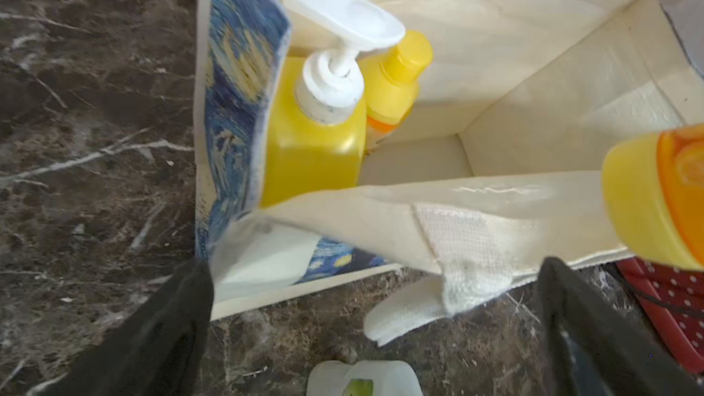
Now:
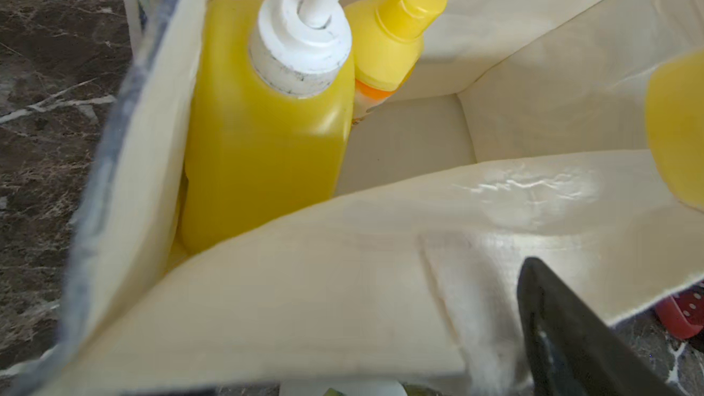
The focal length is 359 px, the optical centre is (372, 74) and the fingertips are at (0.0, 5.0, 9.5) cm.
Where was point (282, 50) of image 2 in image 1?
[319, 91]
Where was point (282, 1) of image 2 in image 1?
[318, 60]
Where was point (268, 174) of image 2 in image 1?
[307, 182]
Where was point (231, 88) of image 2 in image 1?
[284, 118]
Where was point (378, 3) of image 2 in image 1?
[382, 58]
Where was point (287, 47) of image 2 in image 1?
[321, 89]
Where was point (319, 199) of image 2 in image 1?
[344, 187]
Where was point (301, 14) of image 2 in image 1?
[331, 68]
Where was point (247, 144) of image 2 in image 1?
[294, 158]
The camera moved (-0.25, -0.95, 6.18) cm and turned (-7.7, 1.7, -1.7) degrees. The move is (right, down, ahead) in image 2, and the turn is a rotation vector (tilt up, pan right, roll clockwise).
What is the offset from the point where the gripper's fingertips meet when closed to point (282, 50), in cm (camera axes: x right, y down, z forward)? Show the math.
Same point in image 1: (319, 91)
Lens distortion: small
With the camera's turn undone = (319, 91) rotated by (7.7, -1.7, 1.7) degrees = (308, 41)
Parallax in x = 308 - 282 = 26 px
Pixels from centre = 308 - 372 = -64 px
Depth = (focal length × move right - pixels from centre × move ahead) / parallax = (359 × (-0.25) - (-64) × 6.18) / 26 = (-89.75 - (-395.52)) / 26 = 305.77 / 26 = 11.8 cm
Right of the camera = (x - centre x) × depth / focal length = (282 - 372) × 11.8 / 359 = -3.0 cm
Down from the camera = (y - centre y) × depth / focal length = (50 - 74) × 11.8 / 359 = -0.8 cm
Offset = (right, down, depth) - fingertips = (-3.0, -0.8, 11.8) - (0.0, 5.0, 9.5) = (-3.0, -5.8, 2.3) cm
If I closed now, would that point be between the fingertips? no
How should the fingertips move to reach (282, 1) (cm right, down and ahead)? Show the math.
Same point in image 1: (318, 60)
Lens distortion: small
With the camera's turn undone = (318, 60) rotated by (7.7, -1.7, 1.7) degrees = (307, 9)
Parallax in x = 307 - 282 = 25 px
Pixels from centre = 307 - 372 = -65 px
Depth = (focal length × move right - pixels from centre × move ahead) / parallax = (359 × (-0.25) - (-65) × 6.18) / 25 = (-89.75 - (-401.7)) / 25 = 311.95 / 25 = 12.5 cm
Right of the camera ≈ -3.2 cm
Down from the camera ≈ -2.4 cm
Offset = (right, down, depth) - fingertips = (-3.2, -2.4, 12.5) - (0.0, 5.0, 9.5) = (-3.2, -7.4, 3.0) cm
If I closed now, would that point be between the fingertips? no
